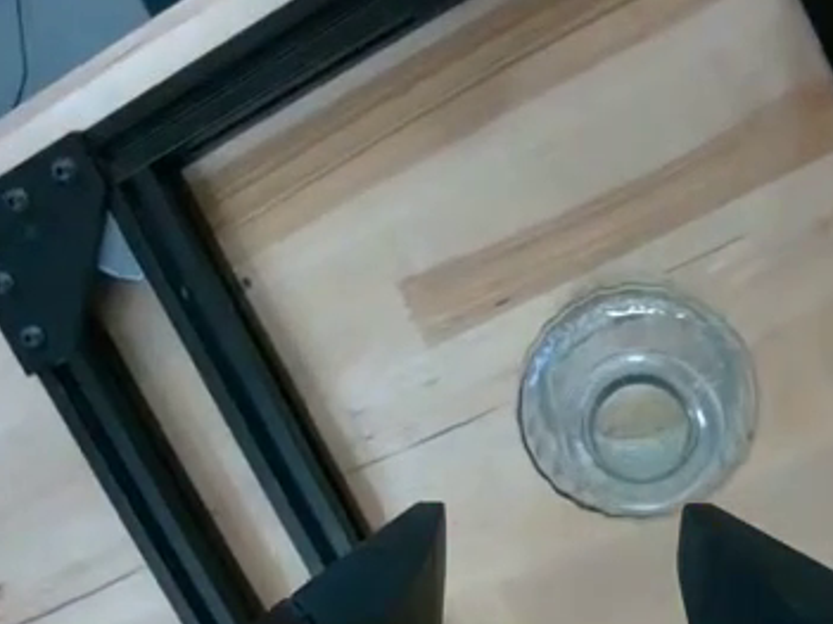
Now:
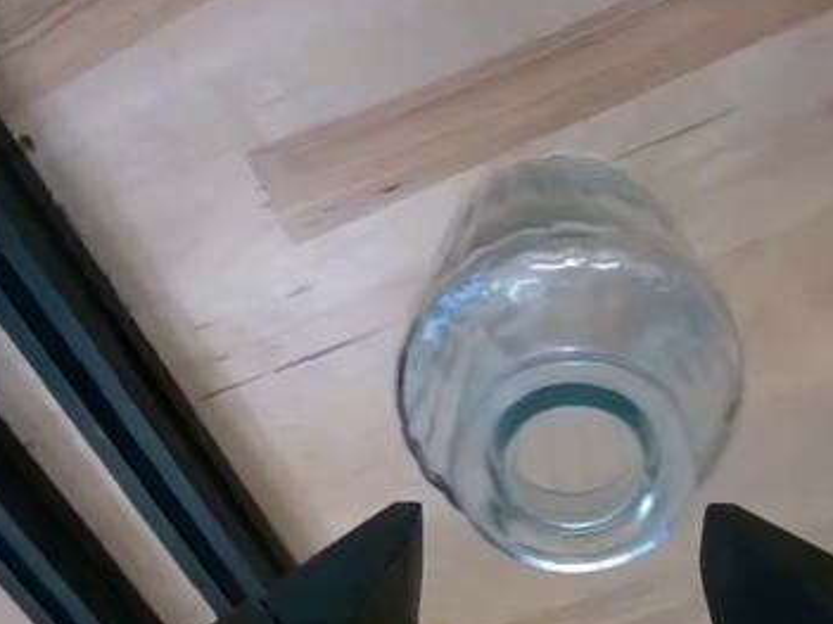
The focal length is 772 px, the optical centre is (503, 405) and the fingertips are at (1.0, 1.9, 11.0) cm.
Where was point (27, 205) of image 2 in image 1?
[245, 326]
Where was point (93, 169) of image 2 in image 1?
[291, 299]
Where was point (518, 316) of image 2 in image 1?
[598, 336]
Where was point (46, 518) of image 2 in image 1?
[225, 573]
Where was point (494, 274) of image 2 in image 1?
[581, 320]
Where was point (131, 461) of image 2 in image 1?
[301, 516]
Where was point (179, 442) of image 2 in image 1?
[338, 504]
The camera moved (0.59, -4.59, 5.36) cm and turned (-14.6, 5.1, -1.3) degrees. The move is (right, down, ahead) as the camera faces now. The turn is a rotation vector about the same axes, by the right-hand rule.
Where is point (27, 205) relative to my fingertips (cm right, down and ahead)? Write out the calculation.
Match in image 1: (245, 326)
Lens distortion: small
Without the rotation = (245, 326) rotated by (14.6, -5.1, 1.3) degrees = (151, 103)
Disparity in x = 151 − 27 = 124 px
Pixels from centre = 151 − 503 = -352 px
Depth = (focal length × move right − pixels from centre × move ahead) / disparity = (772 × 0.59 − (-352) × 5.36) / 124 = (455.48 − (-1886.72)) / 124 = 2342.2 / 124 = 18.9 cm
Right of the camera ≈ -11.8 cm
Down from the camera ≈ -5.0 cm
Offset = (right, down, depth) − fingertips = (-11.8, -5.0, 18.9) − (1.0, 1.9, 11.0) = (-12.8, -6.9, 7.9) cm
Would the fingertips close on that exact spot? no
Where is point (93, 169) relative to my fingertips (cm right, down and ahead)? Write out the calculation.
Match in image 1: (291, 299)
Lens distortion: small
Without the rotation = (291, 299) rotated by (14.6, -5.1, 1.3) degrees = (201, 73)
Disparity in x = 201 − 93 = 108 px
Pixels from centre = 201 − 503 = -302 px
Depth = (focal length × move right − pixels from centre × move ahead) / disparity = (772 × 0.59 − (-302) × 5.36) / 108 = (455.48 − (-1618.72)) / 108 = 2074.2 / 108 = 19.2 cm
Right of the camera ≈ -10.3 cm
Down from the camera ≈ -6.0 cm
Offset = (right, down, depth) − fingertips = (-10.3, -6.0, 19.2) − (1.0, 1.9, 11.0) = (-11.3, -7.9, 8.2) cm
Would the fingertips close on that exact spot? no
